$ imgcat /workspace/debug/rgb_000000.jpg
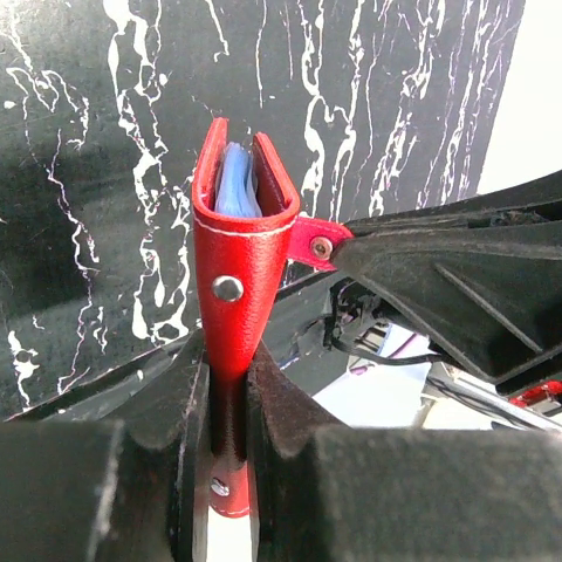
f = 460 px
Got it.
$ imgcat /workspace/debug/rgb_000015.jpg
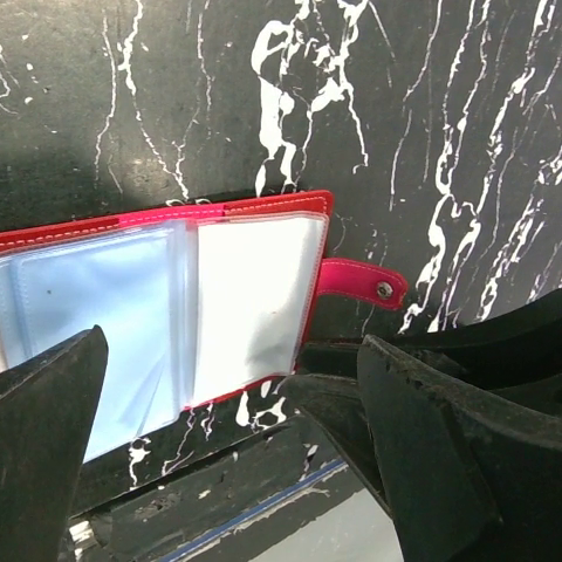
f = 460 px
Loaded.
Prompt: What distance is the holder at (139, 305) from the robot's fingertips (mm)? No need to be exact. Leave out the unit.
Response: 44

